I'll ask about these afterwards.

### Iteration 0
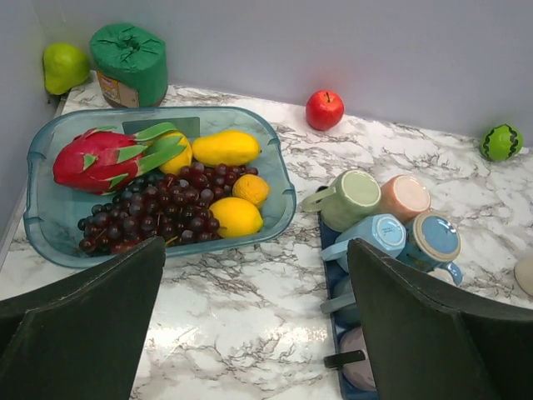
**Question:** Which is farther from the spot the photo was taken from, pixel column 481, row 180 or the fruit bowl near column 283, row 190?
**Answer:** Pixel column 481, row 180


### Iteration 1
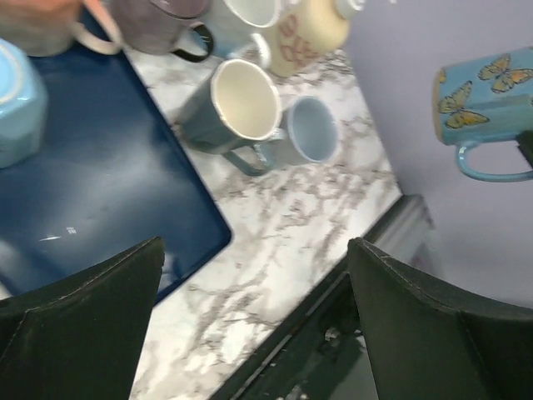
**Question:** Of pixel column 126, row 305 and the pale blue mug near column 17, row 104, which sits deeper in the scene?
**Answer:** The pale blue mug near column 17, row 104

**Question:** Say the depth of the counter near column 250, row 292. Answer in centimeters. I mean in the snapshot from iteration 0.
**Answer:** Around 51.1 cm

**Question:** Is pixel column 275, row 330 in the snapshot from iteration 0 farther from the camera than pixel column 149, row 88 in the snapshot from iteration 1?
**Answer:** Yes

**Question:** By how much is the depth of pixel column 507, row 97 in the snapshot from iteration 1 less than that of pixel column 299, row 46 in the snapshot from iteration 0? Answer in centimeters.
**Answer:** 31.4 cm

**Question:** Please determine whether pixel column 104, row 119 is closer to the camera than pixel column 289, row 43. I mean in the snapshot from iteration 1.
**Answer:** Yes

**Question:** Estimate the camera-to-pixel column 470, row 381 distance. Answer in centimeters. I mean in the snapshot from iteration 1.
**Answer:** Around 6.3 cm

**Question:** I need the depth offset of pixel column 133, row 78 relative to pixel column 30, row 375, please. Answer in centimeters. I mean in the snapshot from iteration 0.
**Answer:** Around 46.9 cm

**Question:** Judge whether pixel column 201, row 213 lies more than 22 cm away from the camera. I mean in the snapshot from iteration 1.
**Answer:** Yes

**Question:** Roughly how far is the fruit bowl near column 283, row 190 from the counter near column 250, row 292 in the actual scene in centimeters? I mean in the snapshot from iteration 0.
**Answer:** Around 16.8 cm

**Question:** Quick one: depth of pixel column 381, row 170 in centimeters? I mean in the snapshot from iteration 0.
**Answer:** Around 69.4 cm

